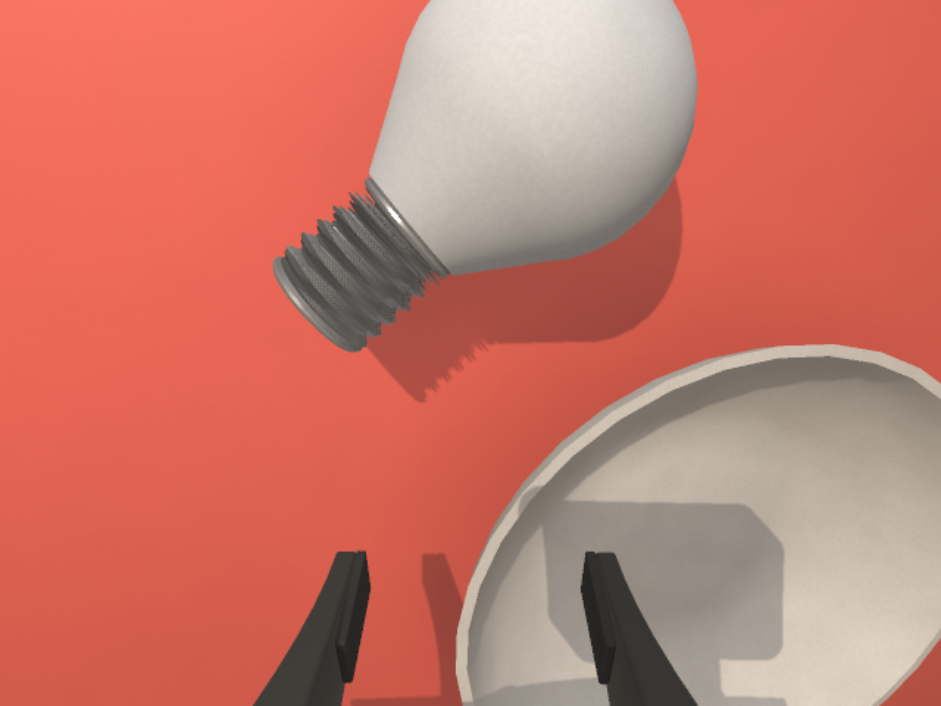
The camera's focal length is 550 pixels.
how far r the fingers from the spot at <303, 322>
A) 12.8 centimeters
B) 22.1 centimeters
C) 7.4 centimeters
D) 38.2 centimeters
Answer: C
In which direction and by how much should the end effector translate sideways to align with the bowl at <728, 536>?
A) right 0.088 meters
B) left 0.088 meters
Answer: A
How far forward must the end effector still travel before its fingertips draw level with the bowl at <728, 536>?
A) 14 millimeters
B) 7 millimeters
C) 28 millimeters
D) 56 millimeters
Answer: D
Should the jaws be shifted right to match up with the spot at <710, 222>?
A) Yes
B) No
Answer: A
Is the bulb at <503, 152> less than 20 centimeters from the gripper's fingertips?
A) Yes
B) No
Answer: A
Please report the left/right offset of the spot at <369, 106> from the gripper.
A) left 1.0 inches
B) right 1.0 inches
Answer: A
